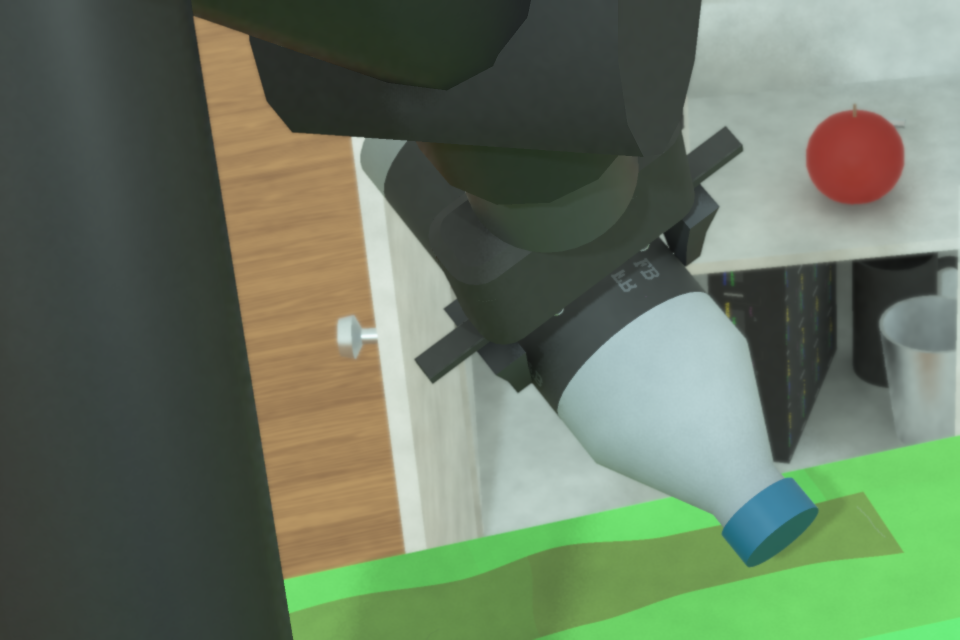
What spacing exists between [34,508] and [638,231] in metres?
0.336

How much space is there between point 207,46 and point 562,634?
2.614 meters

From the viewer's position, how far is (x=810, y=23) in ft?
6.397

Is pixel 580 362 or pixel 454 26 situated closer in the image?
pixel 454 26

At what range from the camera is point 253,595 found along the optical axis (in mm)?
456

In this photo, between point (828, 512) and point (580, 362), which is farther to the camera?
point (828, 512)

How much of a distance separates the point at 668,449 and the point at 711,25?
122.1cm

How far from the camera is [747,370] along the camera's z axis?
780mm

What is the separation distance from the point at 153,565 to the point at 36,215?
7.5 centimetres

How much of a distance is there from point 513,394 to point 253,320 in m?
0.704

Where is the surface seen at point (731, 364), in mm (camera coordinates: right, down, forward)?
(82, 15, 773)

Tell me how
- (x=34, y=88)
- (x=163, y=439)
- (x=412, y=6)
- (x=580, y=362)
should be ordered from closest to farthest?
1. (x=34, y=88)
2. (x=163, y=439)
3. (x=412, y=6)
4. (x=580, y=362)

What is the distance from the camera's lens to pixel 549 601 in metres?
0.847

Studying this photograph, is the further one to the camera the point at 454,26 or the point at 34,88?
the point at 454,26

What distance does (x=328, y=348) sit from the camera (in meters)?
2.631

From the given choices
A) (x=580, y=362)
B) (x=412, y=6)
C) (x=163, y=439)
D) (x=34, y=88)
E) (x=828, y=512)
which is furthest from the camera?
(x=828, y=512)

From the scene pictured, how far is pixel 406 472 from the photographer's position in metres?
1.495

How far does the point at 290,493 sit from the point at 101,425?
199.2 cm

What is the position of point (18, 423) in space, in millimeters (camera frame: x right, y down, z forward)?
(-81, 18, 414)

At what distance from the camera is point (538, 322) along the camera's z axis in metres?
0.735

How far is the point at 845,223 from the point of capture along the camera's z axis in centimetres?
177.8

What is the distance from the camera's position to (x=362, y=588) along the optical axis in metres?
0.863

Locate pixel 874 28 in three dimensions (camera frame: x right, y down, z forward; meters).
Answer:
(0.326, -0.241, 1.954)
